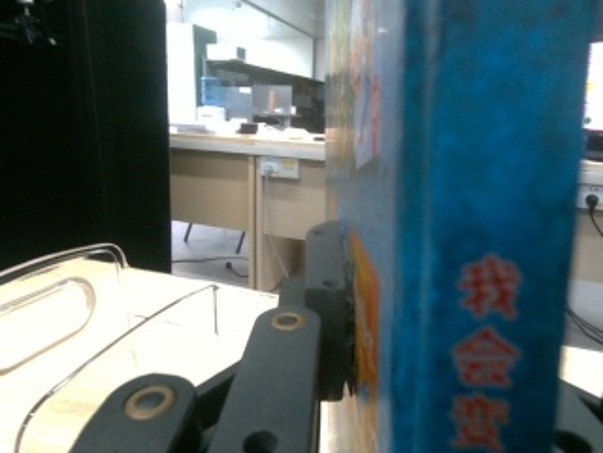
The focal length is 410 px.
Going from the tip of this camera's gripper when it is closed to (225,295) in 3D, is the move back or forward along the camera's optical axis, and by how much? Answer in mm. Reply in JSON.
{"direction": "forward", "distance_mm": 435}

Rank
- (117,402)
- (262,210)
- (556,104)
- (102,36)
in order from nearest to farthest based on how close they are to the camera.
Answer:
1. (556,104)
2. (117,402)
3. (102,36)
4. (262,210)

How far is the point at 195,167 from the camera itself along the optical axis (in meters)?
1.825

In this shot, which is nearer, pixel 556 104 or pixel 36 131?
pixel 556 104

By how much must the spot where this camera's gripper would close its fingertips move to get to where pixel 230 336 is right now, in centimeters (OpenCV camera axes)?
(-9.0, 11.4, 34.0)

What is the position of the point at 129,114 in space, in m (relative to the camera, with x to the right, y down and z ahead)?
(-0.545, -0.356, 1.322)

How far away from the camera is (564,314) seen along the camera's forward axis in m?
0.038

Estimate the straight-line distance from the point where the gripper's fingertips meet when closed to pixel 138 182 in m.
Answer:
1.388

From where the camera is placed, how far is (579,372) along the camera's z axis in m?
0.401

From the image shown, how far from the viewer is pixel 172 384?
0.061 metres

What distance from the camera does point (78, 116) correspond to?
1.276m

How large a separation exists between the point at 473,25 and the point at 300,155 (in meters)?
1.636

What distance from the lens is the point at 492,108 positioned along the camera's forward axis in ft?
0.119

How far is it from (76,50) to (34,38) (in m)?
0.122

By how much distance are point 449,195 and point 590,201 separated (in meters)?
1.613

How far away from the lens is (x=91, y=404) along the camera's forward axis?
0.342 meters

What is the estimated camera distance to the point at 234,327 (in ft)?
1.539

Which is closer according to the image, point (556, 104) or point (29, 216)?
point (556, 104)

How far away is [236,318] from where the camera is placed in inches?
19.33

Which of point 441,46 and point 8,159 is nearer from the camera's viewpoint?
point 441,46

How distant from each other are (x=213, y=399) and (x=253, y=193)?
5.531 feet

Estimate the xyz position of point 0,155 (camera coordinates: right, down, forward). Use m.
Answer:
(-0.890, -0.210, 1.249)

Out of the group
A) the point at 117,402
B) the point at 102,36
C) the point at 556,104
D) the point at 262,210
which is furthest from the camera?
the point at 262,210

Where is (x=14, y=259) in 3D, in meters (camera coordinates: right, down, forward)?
(-0.902, 0.104, 1.323)

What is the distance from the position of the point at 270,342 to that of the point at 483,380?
3.7 centimetres

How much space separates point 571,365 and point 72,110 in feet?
4.607

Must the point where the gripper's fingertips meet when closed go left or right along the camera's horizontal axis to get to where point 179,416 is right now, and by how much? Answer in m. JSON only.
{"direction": "left", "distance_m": 0.030}
